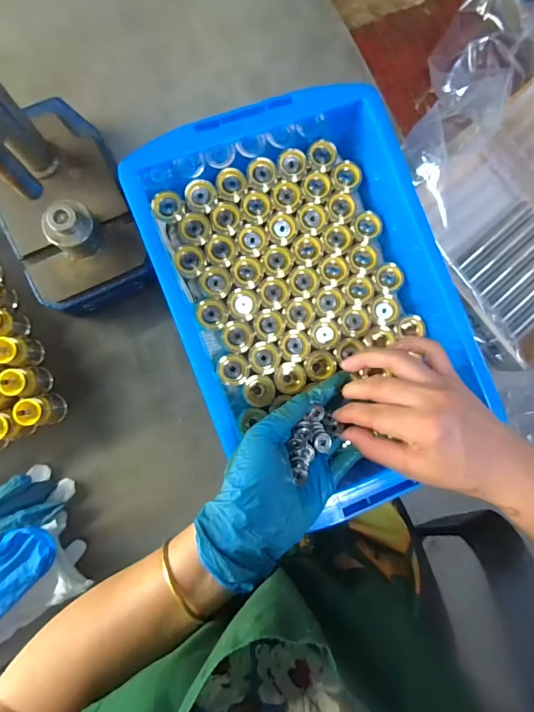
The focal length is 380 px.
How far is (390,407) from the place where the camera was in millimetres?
275

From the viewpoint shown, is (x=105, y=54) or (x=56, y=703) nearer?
(x=56, y=703)

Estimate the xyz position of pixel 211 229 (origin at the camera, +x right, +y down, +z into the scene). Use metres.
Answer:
(-0.054, -0.123, 0.372)

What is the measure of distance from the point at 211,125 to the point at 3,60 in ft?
0.924

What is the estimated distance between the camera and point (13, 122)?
0.311 m

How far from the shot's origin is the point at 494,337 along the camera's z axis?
1.352 feet

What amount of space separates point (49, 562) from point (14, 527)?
0.050m

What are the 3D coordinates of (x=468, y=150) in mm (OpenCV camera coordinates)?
(237, -242, 451)

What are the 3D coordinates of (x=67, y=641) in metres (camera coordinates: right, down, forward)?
(-0.136, 0.195, 0.261)

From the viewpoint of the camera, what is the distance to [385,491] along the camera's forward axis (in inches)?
12.89

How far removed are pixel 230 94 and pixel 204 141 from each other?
14.9 centimetres

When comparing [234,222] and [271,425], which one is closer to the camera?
[271,425]

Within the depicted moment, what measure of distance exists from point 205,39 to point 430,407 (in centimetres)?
47.1

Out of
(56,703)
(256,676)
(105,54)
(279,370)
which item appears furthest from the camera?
(105,54)

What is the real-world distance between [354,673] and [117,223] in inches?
16.14

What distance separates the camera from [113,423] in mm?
420

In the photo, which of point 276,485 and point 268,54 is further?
point 268,54

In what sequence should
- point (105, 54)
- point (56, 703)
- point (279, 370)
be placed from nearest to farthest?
1. point (56, 703)
2. point (279, 370)
3. point (105, 54)

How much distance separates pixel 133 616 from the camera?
0.258m

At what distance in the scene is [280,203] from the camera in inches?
14.98

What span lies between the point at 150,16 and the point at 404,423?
508mm

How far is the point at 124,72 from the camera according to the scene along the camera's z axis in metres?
0.427

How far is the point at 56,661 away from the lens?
0.837 ft
